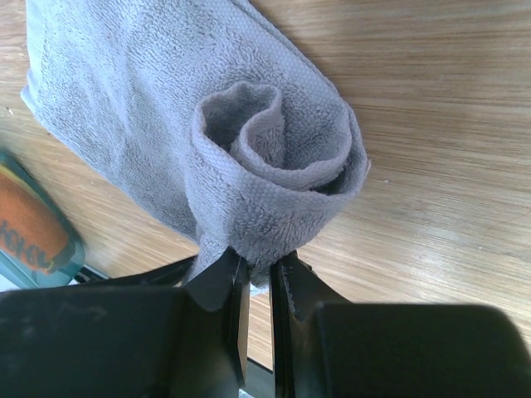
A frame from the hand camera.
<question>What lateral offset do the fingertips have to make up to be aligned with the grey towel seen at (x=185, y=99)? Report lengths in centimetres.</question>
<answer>left: 3.2</answer>
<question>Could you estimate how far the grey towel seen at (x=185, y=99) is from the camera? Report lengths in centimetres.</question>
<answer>13.7</answer>
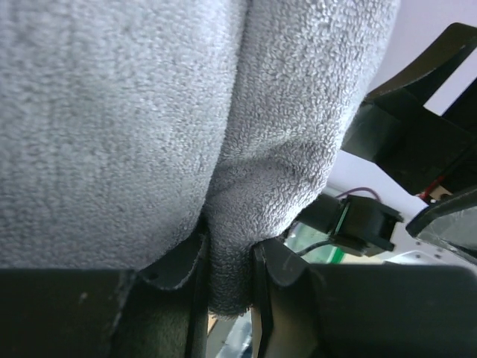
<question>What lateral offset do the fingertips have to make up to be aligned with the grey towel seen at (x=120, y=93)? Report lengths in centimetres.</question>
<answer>left: 2.7</answer>
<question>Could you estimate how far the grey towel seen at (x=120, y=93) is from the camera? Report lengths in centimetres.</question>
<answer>7.5</answer>
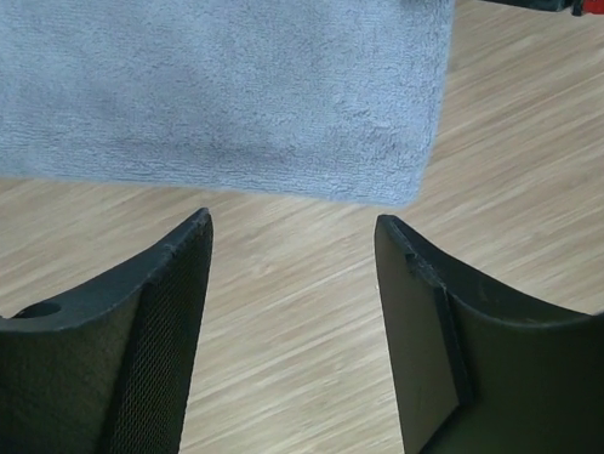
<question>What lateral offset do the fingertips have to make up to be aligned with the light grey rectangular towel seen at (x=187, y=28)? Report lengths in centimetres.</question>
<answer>left: 4.8</answer>
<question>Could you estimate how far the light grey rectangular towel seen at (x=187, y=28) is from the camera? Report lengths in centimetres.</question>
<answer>20.4</answer>
